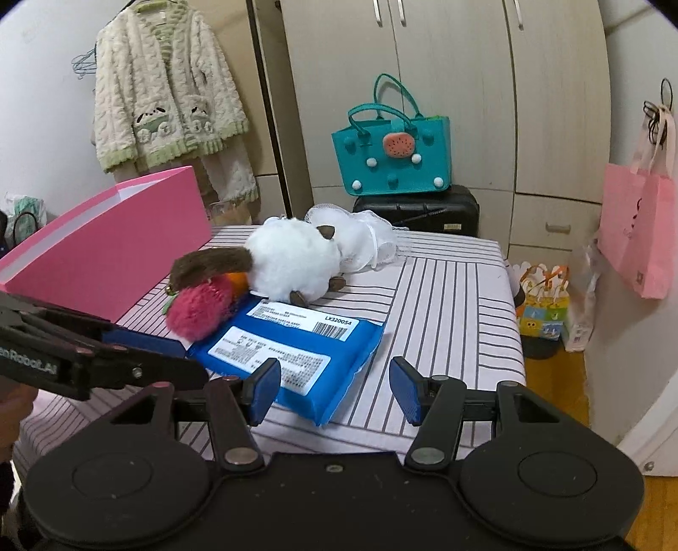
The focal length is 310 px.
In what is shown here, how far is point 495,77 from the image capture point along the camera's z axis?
664 millimetres

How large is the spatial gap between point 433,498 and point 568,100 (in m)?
1.071

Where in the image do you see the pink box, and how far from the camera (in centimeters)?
[106,254], 26.1 centimeters

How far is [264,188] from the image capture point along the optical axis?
1284 mm

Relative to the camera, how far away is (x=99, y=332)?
0.168 metres

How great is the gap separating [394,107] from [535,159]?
18.40 inches

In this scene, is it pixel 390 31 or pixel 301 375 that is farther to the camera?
pixel 390 31

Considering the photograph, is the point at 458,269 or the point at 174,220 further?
the point at 174,220

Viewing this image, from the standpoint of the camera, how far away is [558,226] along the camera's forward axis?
2.772ft

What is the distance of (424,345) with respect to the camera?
0.210m

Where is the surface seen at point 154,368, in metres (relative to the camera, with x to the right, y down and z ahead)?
(-0.079, 0.032, 0.121)

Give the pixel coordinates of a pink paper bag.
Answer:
(638, 225)

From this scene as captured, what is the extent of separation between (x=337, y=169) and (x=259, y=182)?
43.2 centimetres

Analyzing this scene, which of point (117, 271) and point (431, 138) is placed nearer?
point (117, 271)

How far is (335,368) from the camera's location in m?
0.178

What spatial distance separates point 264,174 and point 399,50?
2.460 feet

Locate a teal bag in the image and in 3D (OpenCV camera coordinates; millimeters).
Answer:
(392,148), at (149, -366, 726)

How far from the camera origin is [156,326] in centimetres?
26.6

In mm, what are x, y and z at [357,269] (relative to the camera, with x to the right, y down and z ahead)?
(23, -23, 294)

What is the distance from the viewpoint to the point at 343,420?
0.170 m

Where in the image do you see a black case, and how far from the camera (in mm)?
(420, 210), 781 mm
